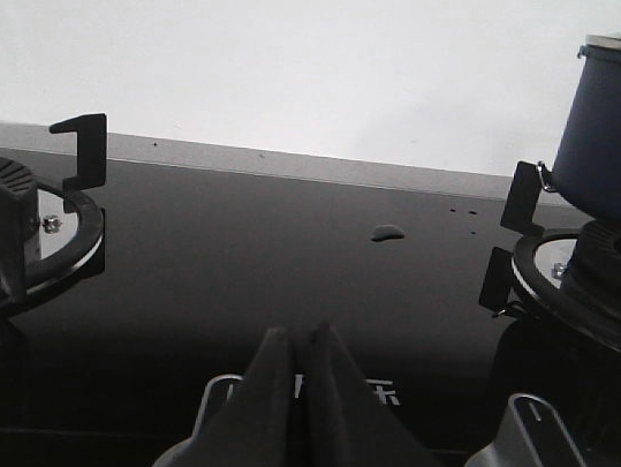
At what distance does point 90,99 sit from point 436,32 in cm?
33.0

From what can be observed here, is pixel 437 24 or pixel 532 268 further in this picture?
pixel 437 24

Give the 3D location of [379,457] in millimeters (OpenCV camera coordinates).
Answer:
(9, 28, 74)

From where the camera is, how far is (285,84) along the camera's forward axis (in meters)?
0.538

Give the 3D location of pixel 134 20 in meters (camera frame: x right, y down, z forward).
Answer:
(-0.157, -0.190, 0.501)

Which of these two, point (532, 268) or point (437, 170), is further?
point (437, 170)

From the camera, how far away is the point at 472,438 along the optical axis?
0.759ft

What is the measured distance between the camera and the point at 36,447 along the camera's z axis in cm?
19.9

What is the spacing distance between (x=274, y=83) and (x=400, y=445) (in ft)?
1.617

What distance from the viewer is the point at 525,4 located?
0.531 m

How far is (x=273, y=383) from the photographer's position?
9.1cm

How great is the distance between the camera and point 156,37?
509 millimetres

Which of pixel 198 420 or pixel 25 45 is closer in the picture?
pixel 198 420

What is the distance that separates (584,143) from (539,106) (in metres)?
0.284

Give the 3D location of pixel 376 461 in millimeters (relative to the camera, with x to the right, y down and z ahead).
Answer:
(8, 28, 72)

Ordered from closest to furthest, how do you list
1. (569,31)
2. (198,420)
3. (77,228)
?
(198,420)
(77,228)
(569,31)

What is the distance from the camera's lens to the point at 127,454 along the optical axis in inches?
7.96

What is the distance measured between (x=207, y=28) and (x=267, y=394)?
48.0 cm

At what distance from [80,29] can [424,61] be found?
12.53 inches

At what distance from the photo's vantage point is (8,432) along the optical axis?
8.03 inches

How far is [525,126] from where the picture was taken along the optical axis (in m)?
0.580

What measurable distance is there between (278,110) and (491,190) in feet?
0.721

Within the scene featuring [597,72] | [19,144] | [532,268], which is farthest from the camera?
[19,144]
